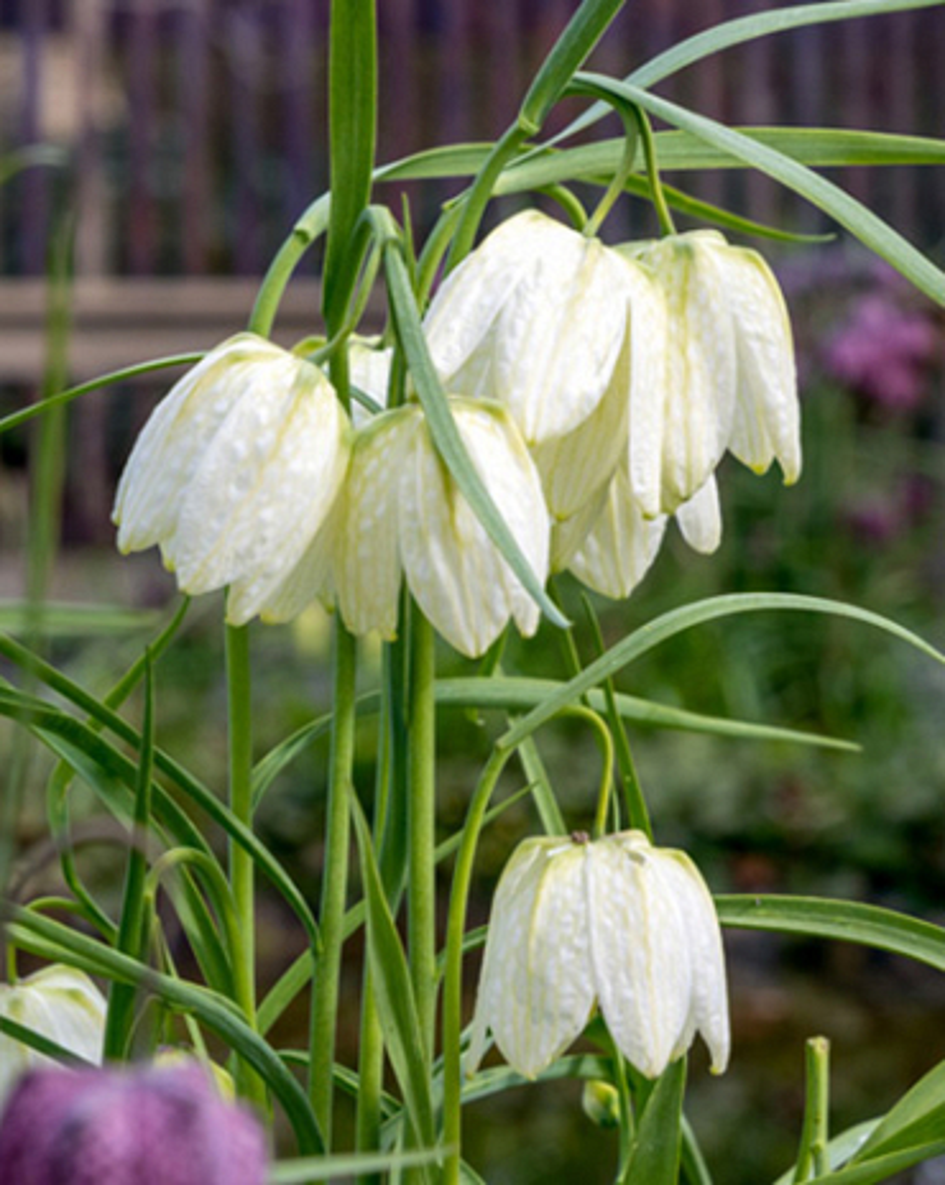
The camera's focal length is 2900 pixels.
The range from the camera to the cluster of white flowers at 529,422 is 41.3 cm.
The narrow grass-like leaf at 627,708 has a depth from the camera of 48.3 cm.
The distance of the narrow grass-like leaf at 627,708 from the nodding flower bell at 552,346 is about 8.9 cm.
The camera's distance to the nodding flower bell at 552,346 comes out to 41.4 cm.
The z-distance from the camera to the slender green stem at 335,884 is 43.5 cm.
A straight line from the flower petal at 688,379 to the slender green stem at 335,884 would be 9.2 cm long.
The range from the camera to the flower petal at 688,379 is 42.2 cm.
